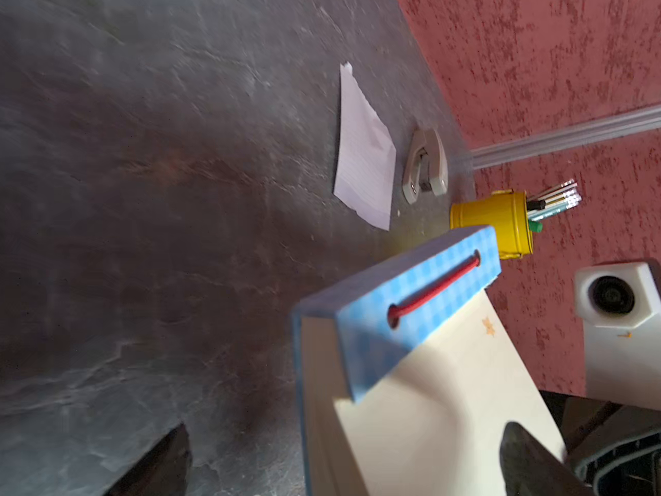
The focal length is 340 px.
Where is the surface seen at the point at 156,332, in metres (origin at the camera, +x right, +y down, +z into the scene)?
(-0.072, 0.033, 0.147)

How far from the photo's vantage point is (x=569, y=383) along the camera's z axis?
2.196 feet

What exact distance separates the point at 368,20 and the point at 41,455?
1.345ft

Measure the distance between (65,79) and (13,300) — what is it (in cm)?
7.4

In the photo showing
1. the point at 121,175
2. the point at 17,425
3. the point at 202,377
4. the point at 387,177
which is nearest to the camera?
the point at 17,425

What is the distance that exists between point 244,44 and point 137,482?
0.208 meters

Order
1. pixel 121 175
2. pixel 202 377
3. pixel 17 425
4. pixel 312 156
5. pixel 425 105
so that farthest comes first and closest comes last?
pixel 425 105
pixel 312 156
pixel 202 377
pixel 121 175
pixel 17 425

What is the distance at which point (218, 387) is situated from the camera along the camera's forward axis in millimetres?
170

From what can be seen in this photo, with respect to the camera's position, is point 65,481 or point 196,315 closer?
point 65,481

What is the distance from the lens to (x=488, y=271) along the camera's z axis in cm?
14.7

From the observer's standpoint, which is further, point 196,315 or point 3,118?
point 196,315

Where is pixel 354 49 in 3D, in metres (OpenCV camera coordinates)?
(0.024, -0.181, 0.336)

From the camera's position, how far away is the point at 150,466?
8.0cm

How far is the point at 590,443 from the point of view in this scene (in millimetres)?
142

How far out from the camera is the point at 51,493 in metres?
0.113

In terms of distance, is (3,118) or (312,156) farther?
(312,156)

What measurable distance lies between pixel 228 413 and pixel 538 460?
14.0 cm

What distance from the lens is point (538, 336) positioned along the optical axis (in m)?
0.717

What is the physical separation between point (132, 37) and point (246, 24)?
0.264 ft

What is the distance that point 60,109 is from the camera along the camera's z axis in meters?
0.127

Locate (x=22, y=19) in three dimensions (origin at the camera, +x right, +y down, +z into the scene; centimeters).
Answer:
(-10.3, -7.2, 12.0)

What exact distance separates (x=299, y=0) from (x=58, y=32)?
0.185 meters

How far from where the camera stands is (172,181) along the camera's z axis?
6.31 inches
